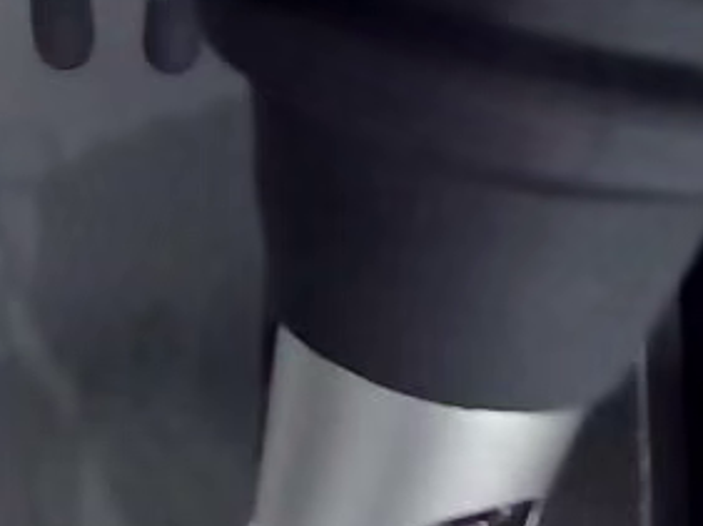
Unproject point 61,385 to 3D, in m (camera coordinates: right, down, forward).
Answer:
(-0.123, 0.052, 0.311)

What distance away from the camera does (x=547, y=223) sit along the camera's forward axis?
0.07 m

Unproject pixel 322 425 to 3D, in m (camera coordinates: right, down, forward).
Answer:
(-0.003, 0.017, 0.083)

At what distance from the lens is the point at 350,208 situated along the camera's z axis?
0.07 meters

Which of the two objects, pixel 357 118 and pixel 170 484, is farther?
pixel 170 484

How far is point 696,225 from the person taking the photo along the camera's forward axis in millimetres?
77

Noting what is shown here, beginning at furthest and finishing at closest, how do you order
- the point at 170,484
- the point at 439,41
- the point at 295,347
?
the point at 170,484 > the point at 295,347 > the point at 439,41

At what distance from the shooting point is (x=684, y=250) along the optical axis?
0.08 metres

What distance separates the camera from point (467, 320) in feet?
0.24

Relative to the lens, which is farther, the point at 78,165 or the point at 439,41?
the point at 78,165

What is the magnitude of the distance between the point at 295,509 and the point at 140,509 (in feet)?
0.66

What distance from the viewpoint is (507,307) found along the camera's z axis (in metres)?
0.07

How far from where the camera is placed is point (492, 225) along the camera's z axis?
6.7 cm

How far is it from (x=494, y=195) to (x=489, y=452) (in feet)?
0.10

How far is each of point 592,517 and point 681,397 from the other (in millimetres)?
28

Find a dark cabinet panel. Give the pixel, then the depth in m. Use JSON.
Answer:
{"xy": [115, 370], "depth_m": 0.281}

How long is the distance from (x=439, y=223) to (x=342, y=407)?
24mm

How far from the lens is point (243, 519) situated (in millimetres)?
230
